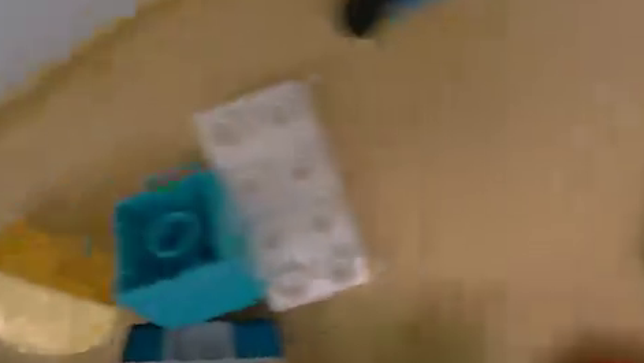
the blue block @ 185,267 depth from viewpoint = 15 centimeters.
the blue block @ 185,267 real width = 4 centimeters.
